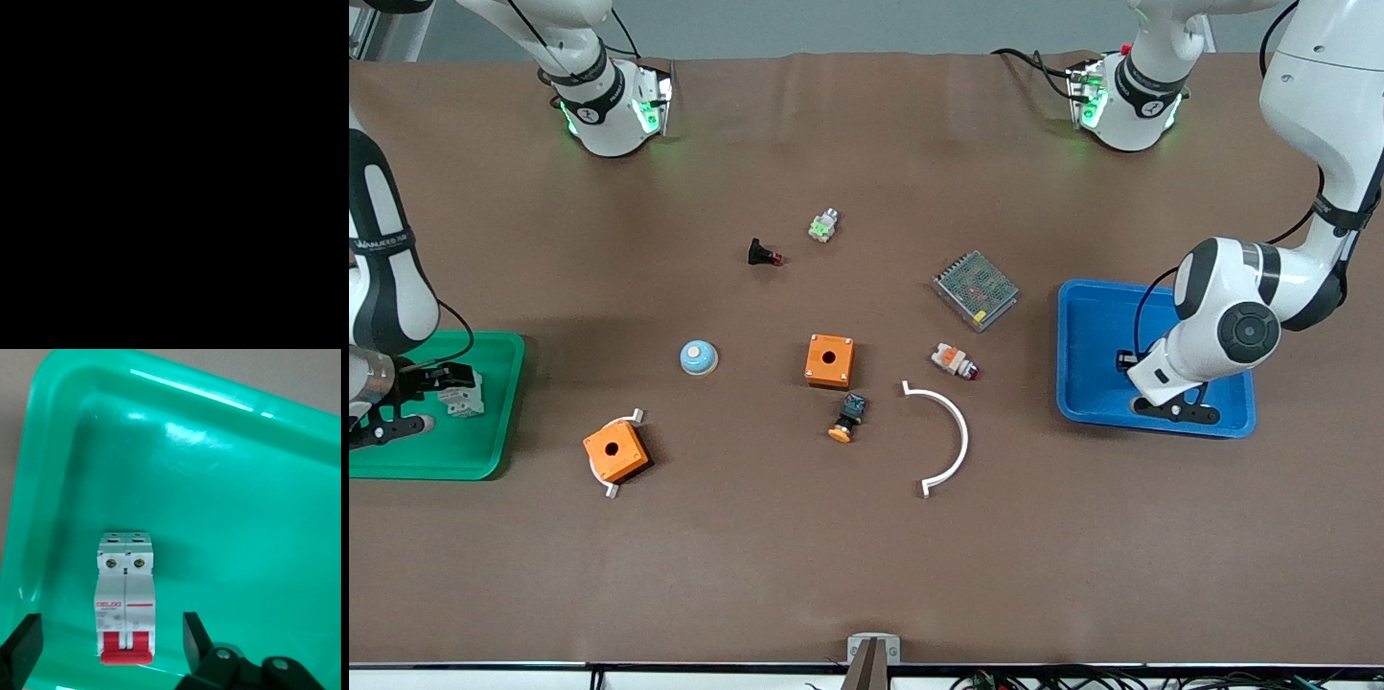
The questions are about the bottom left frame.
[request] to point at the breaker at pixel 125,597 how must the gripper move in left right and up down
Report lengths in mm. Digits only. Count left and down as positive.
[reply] (-8, -15)
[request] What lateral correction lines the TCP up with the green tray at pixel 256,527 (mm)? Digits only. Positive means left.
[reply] -108
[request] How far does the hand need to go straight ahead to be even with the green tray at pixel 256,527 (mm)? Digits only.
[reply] 52
